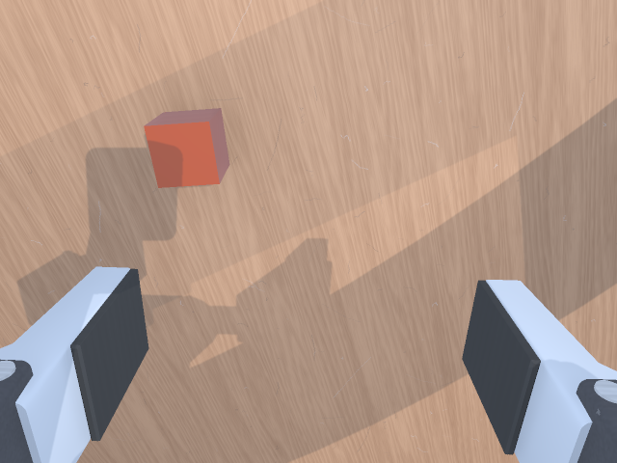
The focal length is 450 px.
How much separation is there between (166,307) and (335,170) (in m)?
0.12

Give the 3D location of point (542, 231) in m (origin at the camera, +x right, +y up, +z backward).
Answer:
(0.121, 0.000, -0.234)

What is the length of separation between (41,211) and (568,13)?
0.26 m

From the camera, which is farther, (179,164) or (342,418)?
(342,418)

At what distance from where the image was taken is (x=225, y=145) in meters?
0.21

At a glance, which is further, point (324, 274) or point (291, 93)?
point (324, 274)

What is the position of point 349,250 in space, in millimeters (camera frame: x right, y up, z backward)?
(22, -10, -240)

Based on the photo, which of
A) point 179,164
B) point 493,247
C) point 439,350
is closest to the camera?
point 179,164

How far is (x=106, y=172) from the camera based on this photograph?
221 mm

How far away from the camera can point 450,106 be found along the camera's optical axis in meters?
0.21

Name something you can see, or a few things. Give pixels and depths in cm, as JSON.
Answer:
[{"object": "cube", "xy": [188, 148], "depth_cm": 18.8}]

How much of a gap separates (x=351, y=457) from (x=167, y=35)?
0.28m

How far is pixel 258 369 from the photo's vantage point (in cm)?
27.7

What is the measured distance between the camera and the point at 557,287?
0.25 meters

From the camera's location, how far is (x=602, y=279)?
0.810ft

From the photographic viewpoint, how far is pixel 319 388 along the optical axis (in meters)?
0.28

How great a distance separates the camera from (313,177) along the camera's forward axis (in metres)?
0.22

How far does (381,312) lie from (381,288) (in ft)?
0.05
